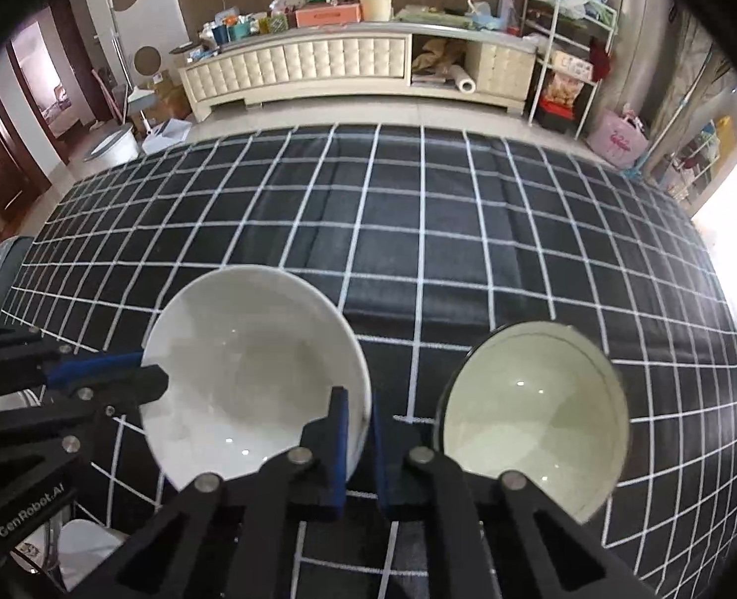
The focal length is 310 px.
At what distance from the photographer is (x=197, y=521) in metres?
0.045

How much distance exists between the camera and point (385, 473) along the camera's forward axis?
72mm

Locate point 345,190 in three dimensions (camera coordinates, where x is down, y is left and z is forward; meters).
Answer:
(-0.095, 0.019, 0.254)

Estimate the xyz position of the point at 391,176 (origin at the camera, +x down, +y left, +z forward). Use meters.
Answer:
(-0.113, -0.021, 0.263)

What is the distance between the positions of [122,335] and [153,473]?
4.61 inches

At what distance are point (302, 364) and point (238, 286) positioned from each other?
51 millimetres

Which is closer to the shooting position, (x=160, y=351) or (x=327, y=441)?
(x=327, y=441)

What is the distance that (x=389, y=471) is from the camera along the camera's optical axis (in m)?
0.073

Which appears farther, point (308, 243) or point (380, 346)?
point (308, 243)

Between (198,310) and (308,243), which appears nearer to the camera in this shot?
(198,310)

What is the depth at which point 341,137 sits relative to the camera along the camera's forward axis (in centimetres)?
30.2

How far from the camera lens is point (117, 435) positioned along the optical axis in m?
0.148

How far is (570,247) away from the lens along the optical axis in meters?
0.221

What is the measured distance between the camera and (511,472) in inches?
2.53

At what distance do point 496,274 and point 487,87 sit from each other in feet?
4.586

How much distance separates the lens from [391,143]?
293 mm

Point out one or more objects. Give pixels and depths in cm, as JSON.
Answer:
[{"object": "plain white bowl", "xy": [252, 372], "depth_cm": 15.2}, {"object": "long cream cabinet", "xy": [346, 65], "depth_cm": 106.1}, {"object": "cloth", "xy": [406, 253], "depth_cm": 21.7}, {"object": "pale green bowl", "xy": [530, 426], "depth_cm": 14.1}]

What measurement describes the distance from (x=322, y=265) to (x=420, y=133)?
208mm
